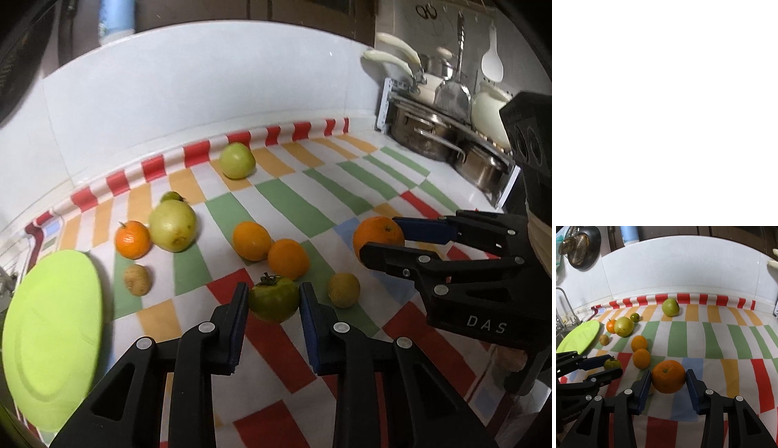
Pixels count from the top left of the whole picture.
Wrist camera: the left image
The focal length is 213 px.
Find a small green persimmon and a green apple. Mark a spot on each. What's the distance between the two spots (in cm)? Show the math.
Small green persimmon: pixel (275, 299), depth ≈ 10.6 cm
Green apple: pixel (237, 161), depth ≈ 26.3 cm
Gap across the image ≈ 13.7 cm
Depth gap = 26.3 - 10.6 = 15.7 cm
Total distance = sqrt(gap across the image^2 + depth gap^2) = sqrt(13.7^2 + 15.7^2) = 20.8 cm
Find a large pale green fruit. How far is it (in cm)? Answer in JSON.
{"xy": [173, 226], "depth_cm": 17.3}
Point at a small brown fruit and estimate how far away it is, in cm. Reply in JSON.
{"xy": [137, 280], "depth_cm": 15.0}
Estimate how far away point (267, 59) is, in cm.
27.5
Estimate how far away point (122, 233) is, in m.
0.17
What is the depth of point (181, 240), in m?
0.18
